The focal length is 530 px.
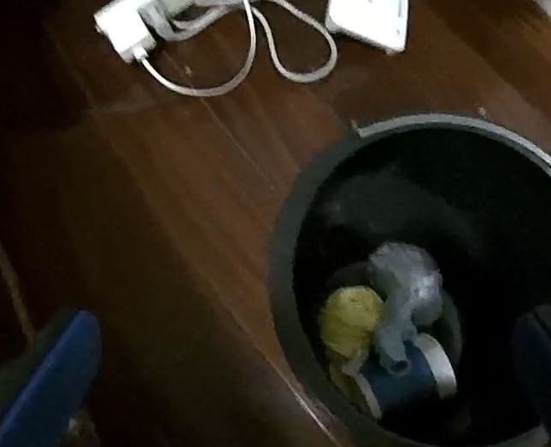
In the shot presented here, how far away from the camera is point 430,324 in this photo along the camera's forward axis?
528mm

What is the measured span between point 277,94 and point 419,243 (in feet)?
0.892

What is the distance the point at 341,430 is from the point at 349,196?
0.256 meters

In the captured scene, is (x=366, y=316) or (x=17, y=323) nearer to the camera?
(x=17, y=323)

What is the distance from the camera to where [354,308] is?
0.507 m

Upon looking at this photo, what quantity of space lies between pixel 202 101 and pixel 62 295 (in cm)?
29.3

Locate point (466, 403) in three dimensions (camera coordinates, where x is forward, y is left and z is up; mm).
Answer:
(444, -175, -172)

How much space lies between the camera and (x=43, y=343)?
95mm

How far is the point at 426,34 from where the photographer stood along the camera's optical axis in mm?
701

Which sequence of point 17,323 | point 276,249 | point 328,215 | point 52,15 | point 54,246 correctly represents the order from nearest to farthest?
point 276,249, point 328,215, point 17,323, point 54,246, point 52,15

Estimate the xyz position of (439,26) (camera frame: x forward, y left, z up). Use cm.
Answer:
(70.9, -24.4, 28.9)

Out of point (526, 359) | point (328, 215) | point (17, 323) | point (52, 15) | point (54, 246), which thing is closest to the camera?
point (526, 359)

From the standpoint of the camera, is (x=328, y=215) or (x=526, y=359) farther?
(x=328, y=215)

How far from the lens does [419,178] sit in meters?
0.419

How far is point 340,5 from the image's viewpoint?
2.127ft

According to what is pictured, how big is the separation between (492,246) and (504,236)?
2.4cm

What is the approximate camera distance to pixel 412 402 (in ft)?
1.511

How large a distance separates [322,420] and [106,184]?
358 millimetres

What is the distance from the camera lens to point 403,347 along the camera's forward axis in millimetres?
471

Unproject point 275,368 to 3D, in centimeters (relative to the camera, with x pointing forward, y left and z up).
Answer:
(52.8, 0.1, -15.1)

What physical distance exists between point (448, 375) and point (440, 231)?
0.457ft

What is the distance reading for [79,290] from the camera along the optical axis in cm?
54.6

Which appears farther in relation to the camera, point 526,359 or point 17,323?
point 17,323
